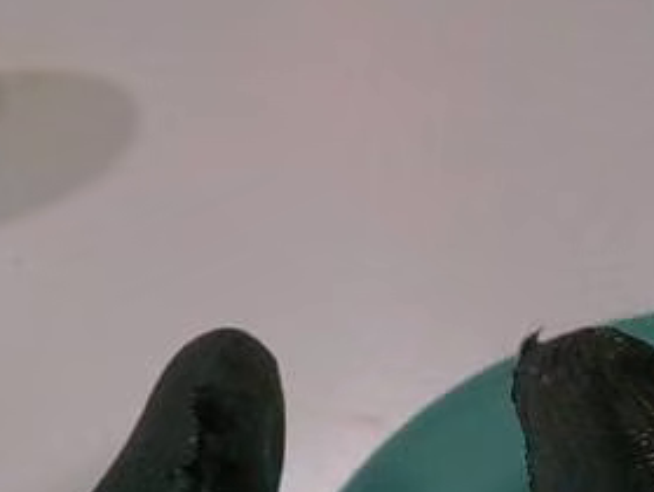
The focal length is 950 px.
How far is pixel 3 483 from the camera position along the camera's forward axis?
0.251 m

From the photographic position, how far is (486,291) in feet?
0.962

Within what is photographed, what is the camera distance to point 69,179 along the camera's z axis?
1.242 feet

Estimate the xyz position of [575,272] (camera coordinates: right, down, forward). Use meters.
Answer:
(0.078, 0.009, 0.296)

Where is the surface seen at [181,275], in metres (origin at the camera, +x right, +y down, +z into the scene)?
(-0.049, 0.010, 0.318)

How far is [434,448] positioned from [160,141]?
0.230 m

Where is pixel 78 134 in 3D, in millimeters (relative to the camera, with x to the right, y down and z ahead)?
(-107, -47, 409)

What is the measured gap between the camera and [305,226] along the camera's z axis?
33.5cm

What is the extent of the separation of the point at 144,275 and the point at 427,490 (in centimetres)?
15.2

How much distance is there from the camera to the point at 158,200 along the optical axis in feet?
1.177

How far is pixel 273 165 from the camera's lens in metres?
0.371

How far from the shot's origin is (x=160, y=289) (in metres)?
0.313

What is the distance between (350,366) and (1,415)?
0.101m

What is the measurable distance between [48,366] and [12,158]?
0.140 metres

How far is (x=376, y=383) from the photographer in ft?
0.867

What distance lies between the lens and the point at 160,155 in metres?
0.387

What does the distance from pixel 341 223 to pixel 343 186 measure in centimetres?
2.4
